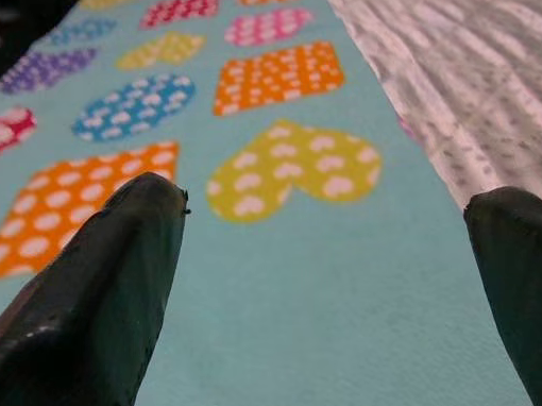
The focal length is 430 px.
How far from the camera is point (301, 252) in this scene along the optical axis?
0.263 meters

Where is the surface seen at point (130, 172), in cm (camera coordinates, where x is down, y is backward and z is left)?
(-2.6, -37.8, 12.0)

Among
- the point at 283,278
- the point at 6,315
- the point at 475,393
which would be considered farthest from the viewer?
the point at 283,278

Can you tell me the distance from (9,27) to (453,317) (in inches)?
44.07

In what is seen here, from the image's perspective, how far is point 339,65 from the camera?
45.7cm

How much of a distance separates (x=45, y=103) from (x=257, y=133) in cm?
31.1

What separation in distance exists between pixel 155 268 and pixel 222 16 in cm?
66.8

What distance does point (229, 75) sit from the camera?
496mm

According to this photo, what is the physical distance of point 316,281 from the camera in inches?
9.63

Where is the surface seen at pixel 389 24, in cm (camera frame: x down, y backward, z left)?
(-22.2, -52.5, -14.8)

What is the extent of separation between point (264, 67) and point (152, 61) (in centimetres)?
17.8

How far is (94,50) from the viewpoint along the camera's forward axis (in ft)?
2.179

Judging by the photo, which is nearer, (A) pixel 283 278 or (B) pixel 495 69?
(A) pixel 283 278

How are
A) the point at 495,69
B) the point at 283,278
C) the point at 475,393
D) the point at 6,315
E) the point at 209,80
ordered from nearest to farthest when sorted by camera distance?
the point at 6,315, the point at 475,393, the point at 283,278, the point at 495,69, the point at 209,80

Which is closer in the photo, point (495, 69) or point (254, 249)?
point (254, 249)

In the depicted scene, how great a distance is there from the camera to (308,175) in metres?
0.319

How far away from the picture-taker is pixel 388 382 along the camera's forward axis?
195mm

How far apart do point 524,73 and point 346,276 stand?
0.276m

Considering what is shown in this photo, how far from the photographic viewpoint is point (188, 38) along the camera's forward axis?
627 mm

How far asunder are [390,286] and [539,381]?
15.8 cm

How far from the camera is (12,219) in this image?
359mm

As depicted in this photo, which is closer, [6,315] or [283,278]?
[6,315]

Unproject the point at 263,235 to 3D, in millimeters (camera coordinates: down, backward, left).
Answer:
(21, -282, 5)
